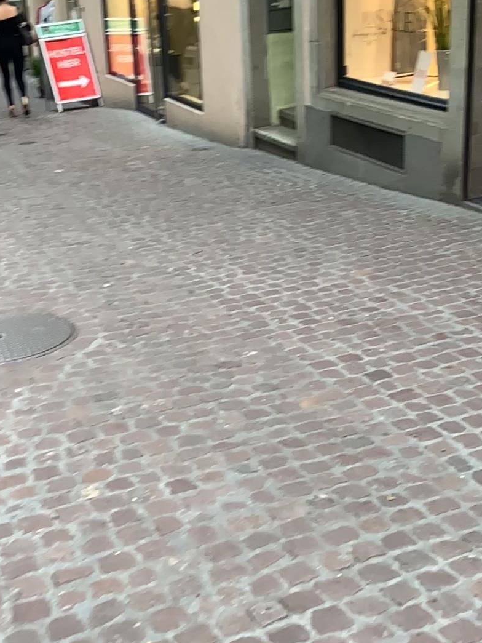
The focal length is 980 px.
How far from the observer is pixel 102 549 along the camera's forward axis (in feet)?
9.03

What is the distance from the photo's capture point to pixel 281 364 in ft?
13.2

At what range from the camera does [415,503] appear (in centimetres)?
291

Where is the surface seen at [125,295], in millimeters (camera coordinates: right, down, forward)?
(-585, -132, 4972)

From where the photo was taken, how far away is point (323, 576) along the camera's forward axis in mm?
2578

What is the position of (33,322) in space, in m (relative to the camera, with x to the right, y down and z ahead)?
(-0.98, 0.01, 4.65)

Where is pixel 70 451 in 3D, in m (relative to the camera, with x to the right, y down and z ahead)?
(-0.58, 0.44, 3.34)

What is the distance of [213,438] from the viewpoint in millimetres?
3403

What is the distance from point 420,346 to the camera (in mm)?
4089

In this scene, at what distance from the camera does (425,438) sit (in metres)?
3.31

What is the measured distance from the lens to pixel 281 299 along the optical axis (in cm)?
477

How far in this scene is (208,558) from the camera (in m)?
2.68
